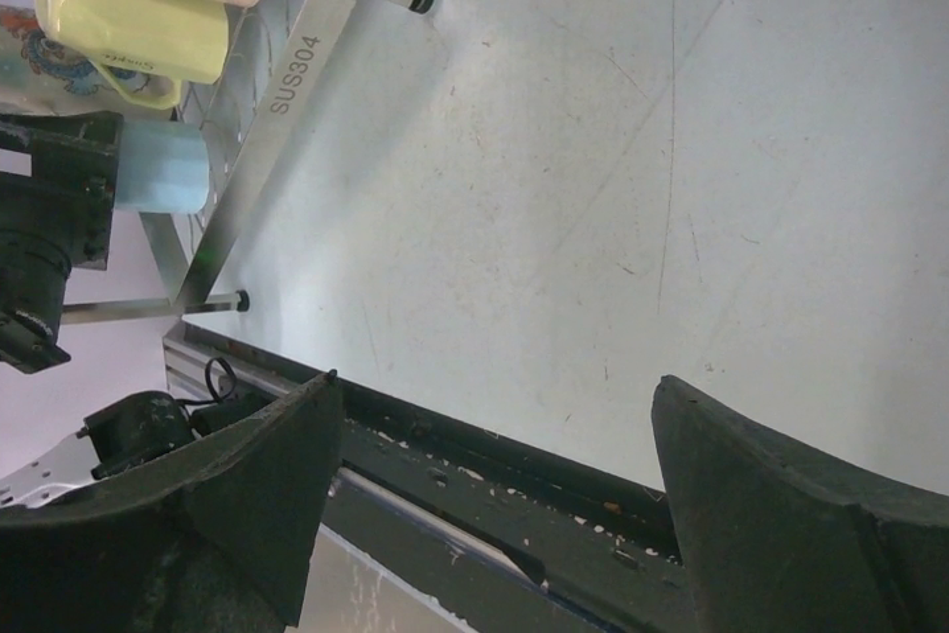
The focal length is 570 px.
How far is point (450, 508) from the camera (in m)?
0.415
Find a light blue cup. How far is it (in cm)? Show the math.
Location: (165, 161)
Edges: (161, 213), (168, 122)
Apparent size = sqrt((168 - 161)^2 + (213 - 122)^2) = 91 px
Actual size: about 7.9 cm
Depth = focal length * actual size / apparent size = 570 * 7.9 / 91 = 49.5 cm
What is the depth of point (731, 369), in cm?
26.5
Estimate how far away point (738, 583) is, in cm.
9.5
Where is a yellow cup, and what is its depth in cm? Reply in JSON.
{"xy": [150, 36], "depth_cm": 42.2}
